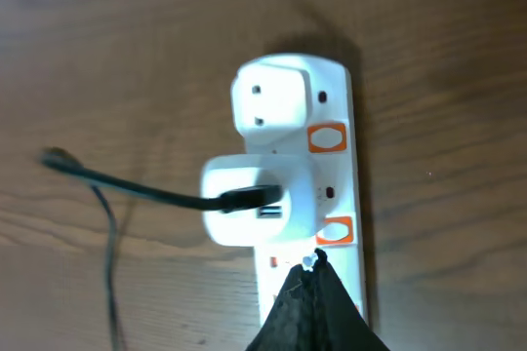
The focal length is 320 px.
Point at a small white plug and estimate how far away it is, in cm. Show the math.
Location: (270, 96)
Edges: (271, 64), (271, 141)
Size in pixels = 141 - 64 = 77 px
Real size ≈ 4.5 cm
Distance = focal length · real size / size in pixels = 320 · 4.5 / 77 = 18.7 cm
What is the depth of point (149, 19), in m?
0.244
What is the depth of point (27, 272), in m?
0.334
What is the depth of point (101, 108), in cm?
27.1
